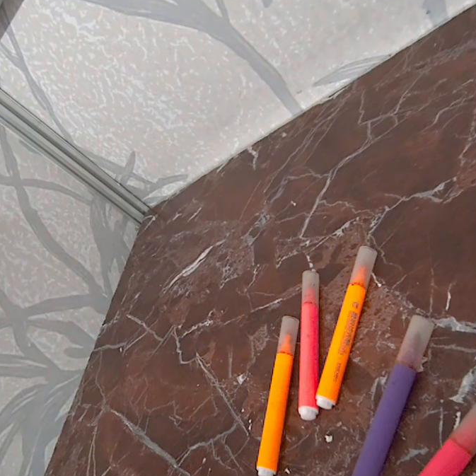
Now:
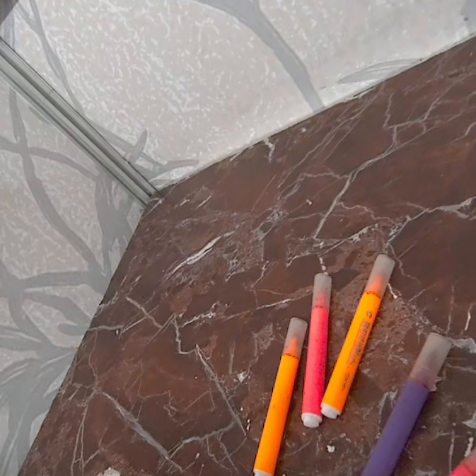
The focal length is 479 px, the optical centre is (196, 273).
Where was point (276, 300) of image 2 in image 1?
[268, 302]
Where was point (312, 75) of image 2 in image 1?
[288, 81]
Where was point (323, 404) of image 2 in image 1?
[318, 397]
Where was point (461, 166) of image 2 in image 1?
[433, 153]
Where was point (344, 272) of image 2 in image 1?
[330, 267]
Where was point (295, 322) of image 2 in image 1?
[287, 320]
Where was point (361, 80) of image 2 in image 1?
[335, 81]
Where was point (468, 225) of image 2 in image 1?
[443, 209]
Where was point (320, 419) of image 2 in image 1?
[317, 411]
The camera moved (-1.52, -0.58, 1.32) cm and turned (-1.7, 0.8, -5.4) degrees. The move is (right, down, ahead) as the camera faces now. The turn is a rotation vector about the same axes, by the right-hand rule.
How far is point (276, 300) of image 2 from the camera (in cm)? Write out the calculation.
In image 1: (268, 302)
Lens distortion: small
Without the rotation = (268, 302) rotated by (1.7, -0.8, 5.4) degrees = (259, 294)
Disparity in x = 259 − 276 = -17 px
Pixels from centre = 259 − 196 = 63 px
Depth = (focal length × move right − pixels from centre × move ahead) / disparity = (479 × (-1.52) − 63 × 1.32) / (-17) = (-728.08 − 83.16) / (-17) = -811.24 / (-17) = 47.7 cm
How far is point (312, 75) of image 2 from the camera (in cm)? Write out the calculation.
In image 1: (288, 81)
Lens distortion: small, but non-square pixels can throw off triangulation
Estimated depth ≈ 63.8 cm
